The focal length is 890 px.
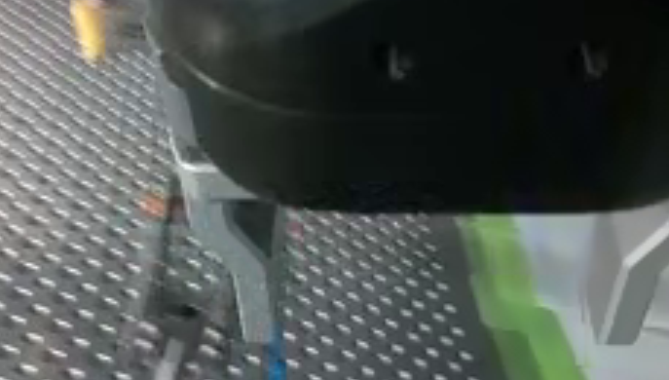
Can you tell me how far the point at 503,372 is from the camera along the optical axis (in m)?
0.472

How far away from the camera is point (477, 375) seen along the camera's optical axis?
46.4 cm

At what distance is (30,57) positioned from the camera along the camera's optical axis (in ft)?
2.054

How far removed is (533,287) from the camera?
55.2cm

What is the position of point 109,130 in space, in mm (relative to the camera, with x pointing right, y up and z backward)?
(-142, 37, -575)

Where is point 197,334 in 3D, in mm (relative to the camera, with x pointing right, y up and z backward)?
(-41, -43, -265)

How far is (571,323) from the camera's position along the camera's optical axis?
530 millimetres

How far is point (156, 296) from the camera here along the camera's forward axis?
256 mm

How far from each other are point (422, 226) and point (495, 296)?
73 millimetres

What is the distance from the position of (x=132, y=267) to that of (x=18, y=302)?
0.209 feet

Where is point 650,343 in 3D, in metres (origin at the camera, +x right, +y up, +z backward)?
(0.195, -0.095, -0.537)

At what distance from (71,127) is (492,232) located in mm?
278

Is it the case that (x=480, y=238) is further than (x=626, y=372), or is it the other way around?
(x=480, y=238)

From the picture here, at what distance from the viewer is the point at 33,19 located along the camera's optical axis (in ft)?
2.215

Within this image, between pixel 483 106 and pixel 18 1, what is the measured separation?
0.670m

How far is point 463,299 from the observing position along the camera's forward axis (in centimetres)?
51.9

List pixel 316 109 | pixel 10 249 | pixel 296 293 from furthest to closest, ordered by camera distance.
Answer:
1. pixel 296 293
2. pixel 10 249
3. pixel 316 109

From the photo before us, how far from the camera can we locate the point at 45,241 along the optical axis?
1.524 feet

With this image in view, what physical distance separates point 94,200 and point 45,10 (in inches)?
9.59

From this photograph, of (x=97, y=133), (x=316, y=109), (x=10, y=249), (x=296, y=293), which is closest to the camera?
(x=316, y=109)

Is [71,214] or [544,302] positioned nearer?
[71,214]

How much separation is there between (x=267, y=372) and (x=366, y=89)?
1.172ft

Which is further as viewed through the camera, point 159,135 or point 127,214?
point 159,135
